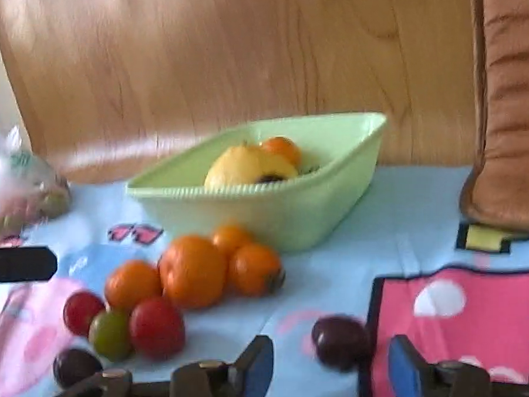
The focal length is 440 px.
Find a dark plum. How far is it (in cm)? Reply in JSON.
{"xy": [340, 342], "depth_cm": 17.5}
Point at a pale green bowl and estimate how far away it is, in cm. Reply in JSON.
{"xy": [281, 212], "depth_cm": 25.3}
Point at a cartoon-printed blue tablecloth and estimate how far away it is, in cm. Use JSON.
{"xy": [416, 241], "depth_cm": 26.1}
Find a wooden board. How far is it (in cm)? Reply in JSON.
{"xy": [222, 0], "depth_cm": 39.2}
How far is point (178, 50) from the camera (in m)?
0.448
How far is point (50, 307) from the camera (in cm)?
27.2
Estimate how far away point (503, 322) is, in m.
0.185
